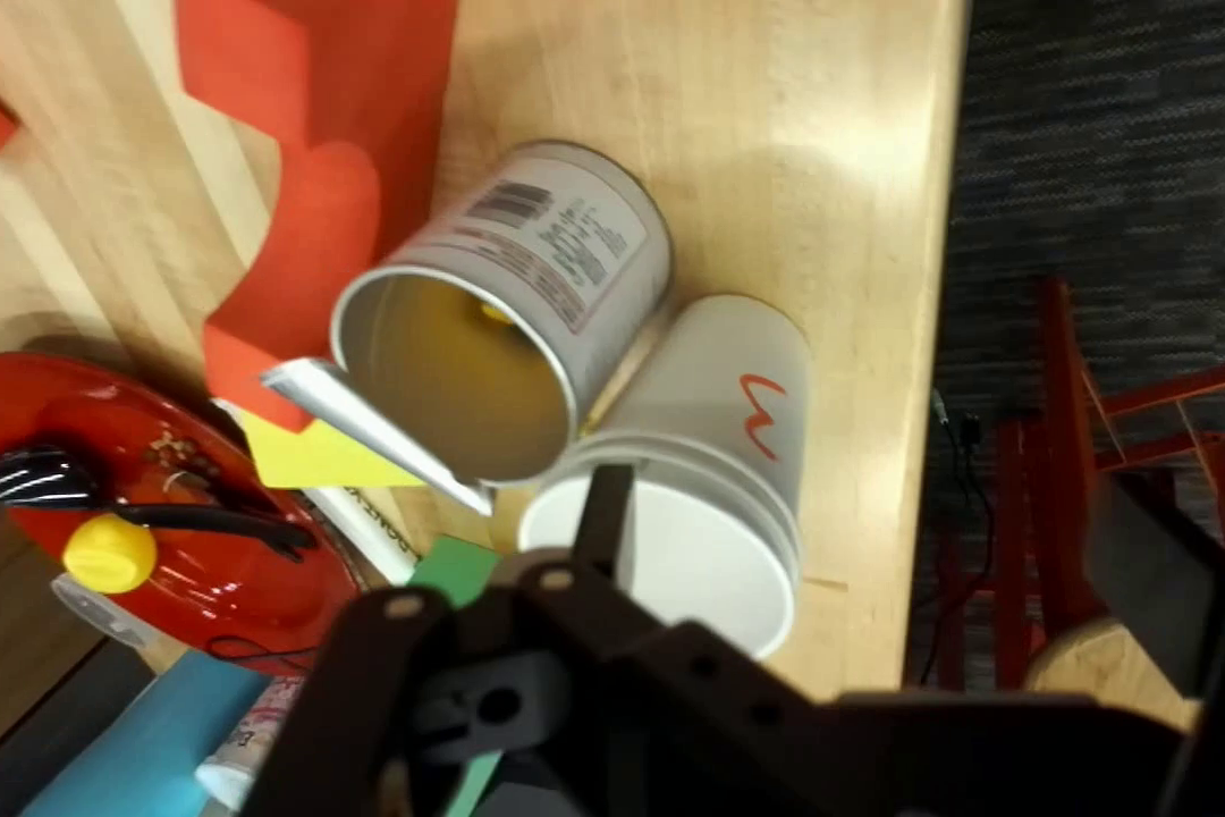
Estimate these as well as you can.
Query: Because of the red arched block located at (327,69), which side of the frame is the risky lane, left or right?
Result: left
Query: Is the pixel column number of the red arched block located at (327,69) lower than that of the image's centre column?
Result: yes
